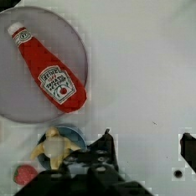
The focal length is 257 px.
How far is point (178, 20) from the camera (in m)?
0.548
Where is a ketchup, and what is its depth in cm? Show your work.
Location: (49, 73)
Opposite edges: (11, 36), (80, 106)
Span in the image = √((80 − 11)² + (106 − 36)²) = 98 px
True span ≈ 19.6 cm
Distance from the camera = focal length × true span ÷ span in the image = 257 × 19.6 ÷ 98 = 51.4 cm
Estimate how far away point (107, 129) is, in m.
0.546
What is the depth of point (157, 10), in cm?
54.5
